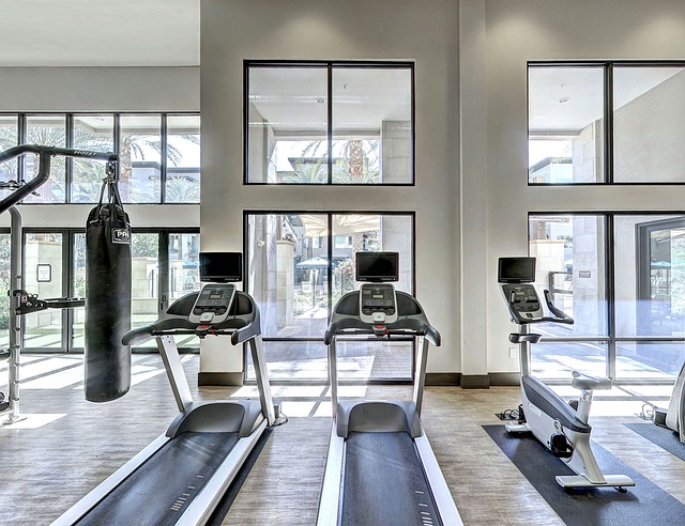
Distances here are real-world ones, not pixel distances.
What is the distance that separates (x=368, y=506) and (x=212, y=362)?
3.40 meters

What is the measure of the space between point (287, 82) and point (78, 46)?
370 cm

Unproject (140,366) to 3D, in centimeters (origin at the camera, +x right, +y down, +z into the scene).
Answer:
(-322, 165, 636)

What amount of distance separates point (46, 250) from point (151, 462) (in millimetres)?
5909

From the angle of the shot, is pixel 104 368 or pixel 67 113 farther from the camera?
pixel 67 113

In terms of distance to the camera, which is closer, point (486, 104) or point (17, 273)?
point (17, 273)

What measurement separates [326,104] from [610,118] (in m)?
3.84

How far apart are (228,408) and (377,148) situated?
379cm

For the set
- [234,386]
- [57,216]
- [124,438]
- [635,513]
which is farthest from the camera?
[57,216]

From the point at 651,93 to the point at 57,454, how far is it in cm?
804

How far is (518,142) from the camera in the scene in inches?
207

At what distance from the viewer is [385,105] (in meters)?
5.54

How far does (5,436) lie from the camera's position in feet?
12.3

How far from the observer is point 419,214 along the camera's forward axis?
5.32m

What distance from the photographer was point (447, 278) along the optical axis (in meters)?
5.30

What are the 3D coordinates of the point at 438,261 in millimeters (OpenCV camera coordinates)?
(1277, -21, 5305)

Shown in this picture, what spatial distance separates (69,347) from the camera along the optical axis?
712 centimetres

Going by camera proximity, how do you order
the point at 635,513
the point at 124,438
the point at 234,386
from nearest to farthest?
the point at 635,513
the point at 124,438
the point at 234,386

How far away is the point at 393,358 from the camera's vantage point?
5551 millimetres

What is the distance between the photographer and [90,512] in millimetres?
2365

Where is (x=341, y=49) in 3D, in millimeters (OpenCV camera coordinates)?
(-7, -2856, 5324)

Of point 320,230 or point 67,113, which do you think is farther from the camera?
point 67,113

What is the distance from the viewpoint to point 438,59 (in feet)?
17.4
